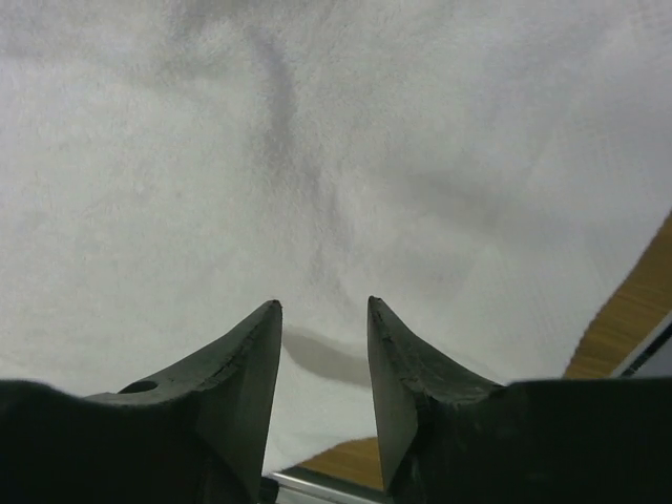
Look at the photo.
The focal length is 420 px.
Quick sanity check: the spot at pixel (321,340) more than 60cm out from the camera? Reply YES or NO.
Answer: NO.
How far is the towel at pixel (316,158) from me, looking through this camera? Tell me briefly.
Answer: From the lens, the towel at pixel (316,158) is about 21.3cm away.
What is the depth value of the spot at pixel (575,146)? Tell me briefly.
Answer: In camera coordinates, the spot at pixel (575,146) has a depth of 19.7cm.
